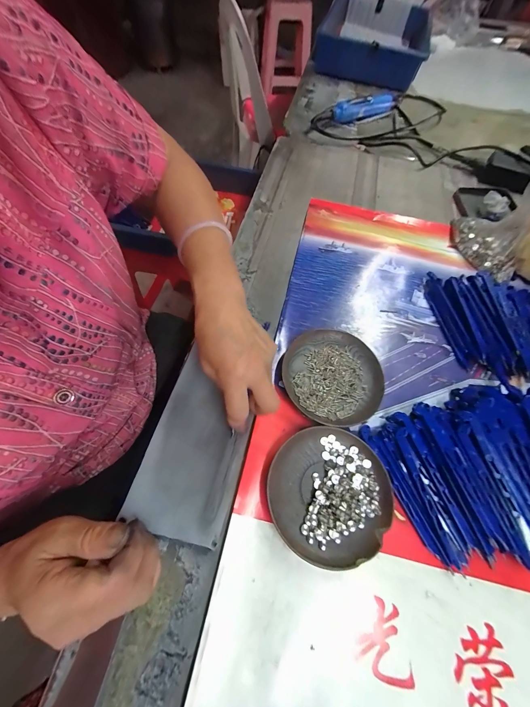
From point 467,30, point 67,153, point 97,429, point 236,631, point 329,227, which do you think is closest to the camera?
point 67,153

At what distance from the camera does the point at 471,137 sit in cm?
68.4

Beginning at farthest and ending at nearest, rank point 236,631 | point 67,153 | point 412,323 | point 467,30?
point 467,30 → point 412,323 → point 236,631 → point 67,153

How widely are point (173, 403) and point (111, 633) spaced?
0.596 feet

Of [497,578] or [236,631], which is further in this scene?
[497,578]

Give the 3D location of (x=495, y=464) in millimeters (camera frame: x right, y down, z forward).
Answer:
(224, 108, 256)

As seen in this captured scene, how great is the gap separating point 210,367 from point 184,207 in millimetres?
177

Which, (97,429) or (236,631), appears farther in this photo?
(97,429)

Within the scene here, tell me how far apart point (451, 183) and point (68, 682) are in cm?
84.0

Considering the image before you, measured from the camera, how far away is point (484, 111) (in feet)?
2.326

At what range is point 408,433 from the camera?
0.276 metres

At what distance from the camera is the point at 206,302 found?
0.252 metres

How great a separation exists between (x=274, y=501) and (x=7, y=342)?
10.06 inches

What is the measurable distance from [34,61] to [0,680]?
128.5 cm

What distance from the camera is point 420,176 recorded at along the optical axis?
0.541m

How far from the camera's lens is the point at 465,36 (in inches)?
38.79

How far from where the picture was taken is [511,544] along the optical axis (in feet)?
0.760

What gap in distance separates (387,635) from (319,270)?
0.400 metres

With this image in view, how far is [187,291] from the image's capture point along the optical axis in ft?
3.975

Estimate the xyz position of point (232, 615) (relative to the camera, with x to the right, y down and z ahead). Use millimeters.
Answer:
(-27, 212, 214)

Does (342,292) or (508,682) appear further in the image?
(342,292)

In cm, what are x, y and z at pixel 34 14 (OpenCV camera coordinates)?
(-13.9, -20.3, 15.9)

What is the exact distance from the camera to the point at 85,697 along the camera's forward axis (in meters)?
0.189
